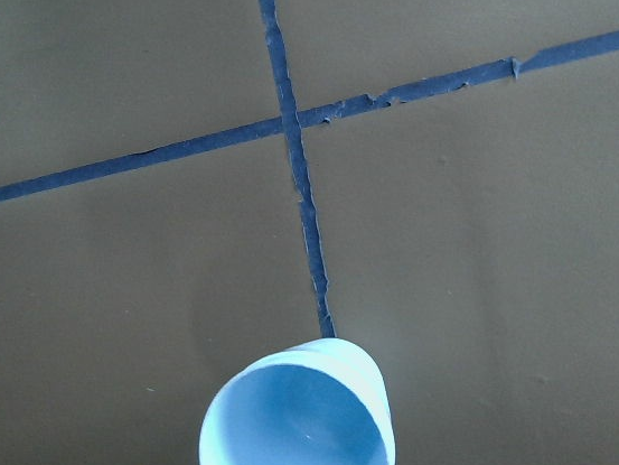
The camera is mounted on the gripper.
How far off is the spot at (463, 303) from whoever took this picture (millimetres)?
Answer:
286 mm
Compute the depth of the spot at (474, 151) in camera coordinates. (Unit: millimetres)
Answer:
284 mm
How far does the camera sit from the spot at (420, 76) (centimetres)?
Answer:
29.0 cm
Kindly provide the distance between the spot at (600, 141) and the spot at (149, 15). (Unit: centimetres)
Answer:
27.3 cm
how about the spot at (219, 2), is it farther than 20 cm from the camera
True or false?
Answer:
true
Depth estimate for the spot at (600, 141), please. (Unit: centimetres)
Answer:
27.1 cm
